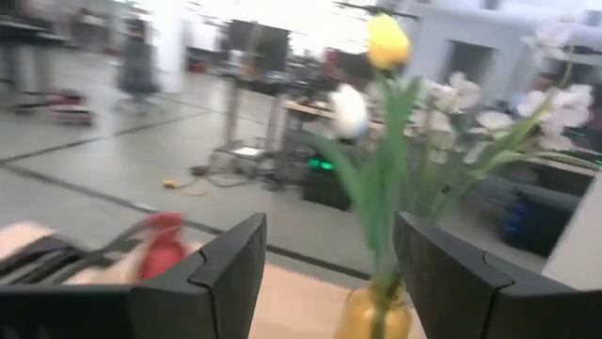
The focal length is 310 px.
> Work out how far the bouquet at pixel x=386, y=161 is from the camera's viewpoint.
26.8 cm.
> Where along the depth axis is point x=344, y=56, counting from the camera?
Its depth is about 333.9 cm.
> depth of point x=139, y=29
Estimated at 478.3 cm.
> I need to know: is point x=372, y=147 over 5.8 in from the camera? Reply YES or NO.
YES.
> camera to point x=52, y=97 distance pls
I'd estimate 361.2 cm.
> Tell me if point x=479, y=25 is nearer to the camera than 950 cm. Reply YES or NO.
YES.
